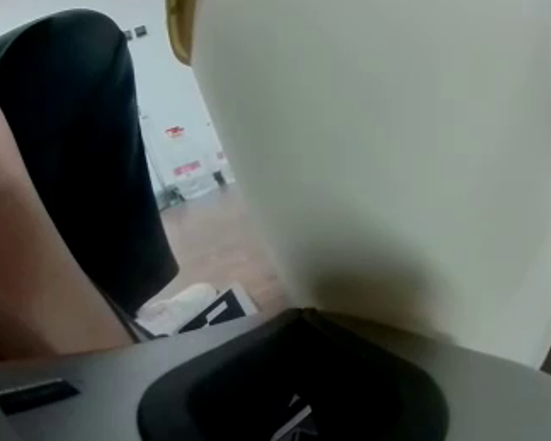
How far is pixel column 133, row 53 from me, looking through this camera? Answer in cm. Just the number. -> 182.0
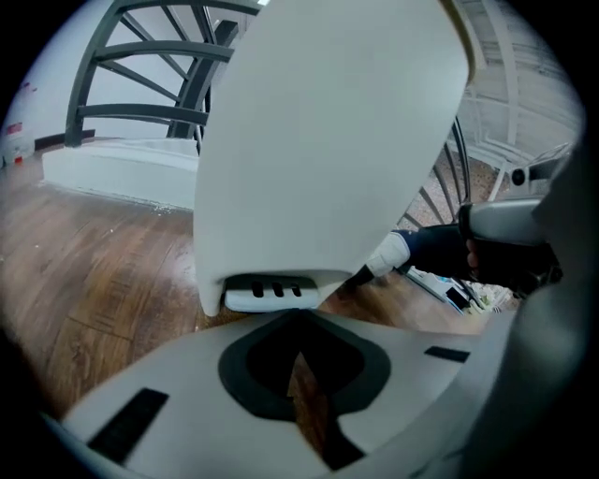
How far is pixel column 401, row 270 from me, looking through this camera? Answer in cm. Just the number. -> 56.4
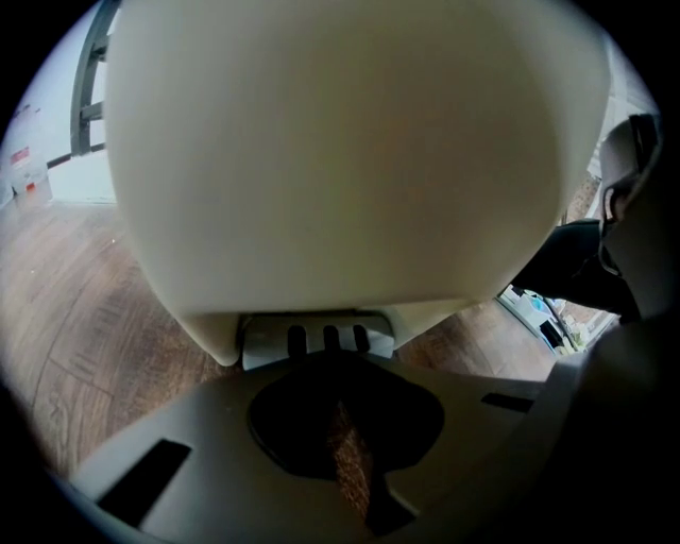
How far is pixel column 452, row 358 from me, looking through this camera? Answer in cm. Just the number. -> 19.9
